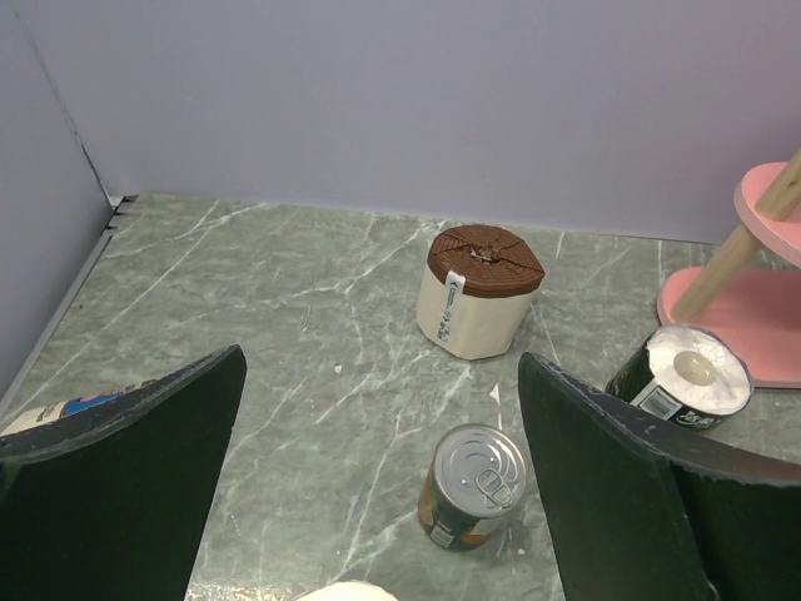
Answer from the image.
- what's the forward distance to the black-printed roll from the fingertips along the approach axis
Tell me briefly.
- 159 mm from the fingertips.
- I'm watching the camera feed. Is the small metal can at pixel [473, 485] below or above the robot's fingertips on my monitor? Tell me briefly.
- In the 2D image, the small metal can at pixel [473, 485] is below the robot's fingertips.
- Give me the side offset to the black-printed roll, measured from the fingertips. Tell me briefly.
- 269 mm right, roughly.
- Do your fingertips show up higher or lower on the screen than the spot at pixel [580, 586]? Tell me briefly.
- The fingertips are higher in the image.
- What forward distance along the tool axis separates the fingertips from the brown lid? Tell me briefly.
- About 274 mm.
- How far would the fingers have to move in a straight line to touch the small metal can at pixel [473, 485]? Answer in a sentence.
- The fingertips are 259 mm from the small metal can at pixel [473, 485].
